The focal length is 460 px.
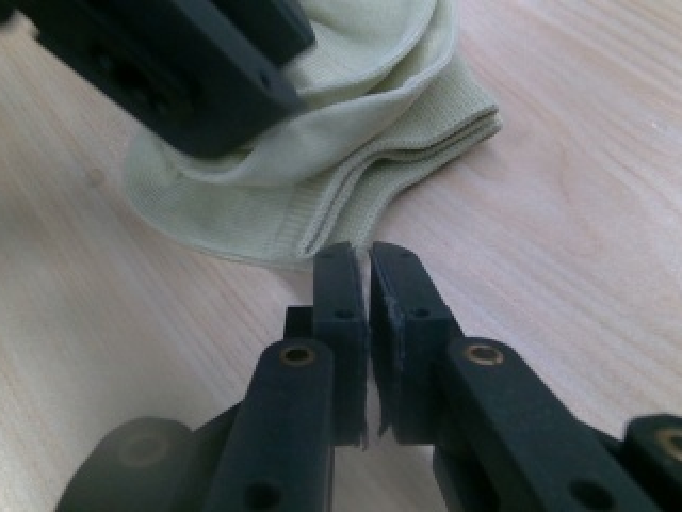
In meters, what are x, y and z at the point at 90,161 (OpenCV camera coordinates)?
(-0.074, -0.028, 0.134)

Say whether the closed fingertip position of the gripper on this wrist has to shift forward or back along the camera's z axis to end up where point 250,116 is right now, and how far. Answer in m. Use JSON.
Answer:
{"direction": "back", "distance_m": 0.034}

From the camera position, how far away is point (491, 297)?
114 mm

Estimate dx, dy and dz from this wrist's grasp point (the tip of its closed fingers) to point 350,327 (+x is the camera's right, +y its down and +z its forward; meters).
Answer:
(-0.003, 0.003, -0.049)

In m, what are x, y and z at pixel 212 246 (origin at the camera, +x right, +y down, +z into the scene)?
(-0.032, -0.002, 0.114)

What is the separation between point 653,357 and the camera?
0.354 ft

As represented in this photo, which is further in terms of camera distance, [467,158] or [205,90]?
[467,158]

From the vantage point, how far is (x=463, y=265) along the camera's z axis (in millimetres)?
118

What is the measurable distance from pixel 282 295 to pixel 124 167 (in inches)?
2.41

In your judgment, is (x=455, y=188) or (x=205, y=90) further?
(x=455, y=188)

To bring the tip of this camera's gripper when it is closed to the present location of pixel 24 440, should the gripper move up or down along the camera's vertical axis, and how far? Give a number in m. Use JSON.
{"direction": "down", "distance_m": 0.036}

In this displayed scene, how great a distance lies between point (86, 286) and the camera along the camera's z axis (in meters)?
0.117

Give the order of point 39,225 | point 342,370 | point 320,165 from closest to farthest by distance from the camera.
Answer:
1. point 342,370
2. point 320,165
3. point 39,225

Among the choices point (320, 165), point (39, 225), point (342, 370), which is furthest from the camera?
point (39, 225)

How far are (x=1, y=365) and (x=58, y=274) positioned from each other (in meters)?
0.026

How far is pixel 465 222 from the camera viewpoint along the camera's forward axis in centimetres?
12.3

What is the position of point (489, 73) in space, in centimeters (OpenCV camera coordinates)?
(4.5, -5.6, 14.3)

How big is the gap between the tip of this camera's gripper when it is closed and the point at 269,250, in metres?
0.022

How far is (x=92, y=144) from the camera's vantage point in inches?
5.36

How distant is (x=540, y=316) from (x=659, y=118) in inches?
2.87

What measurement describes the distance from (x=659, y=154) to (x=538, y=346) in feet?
0.222

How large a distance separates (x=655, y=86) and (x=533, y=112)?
0.124 feet

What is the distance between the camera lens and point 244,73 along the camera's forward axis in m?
0.071

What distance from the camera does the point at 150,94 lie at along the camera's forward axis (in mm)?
75

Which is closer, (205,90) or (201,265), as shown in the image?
(205,90)

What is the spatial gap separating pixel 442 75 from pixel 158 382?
10.2 centimetres

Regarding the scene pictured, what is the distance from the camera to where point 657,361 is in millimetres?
108
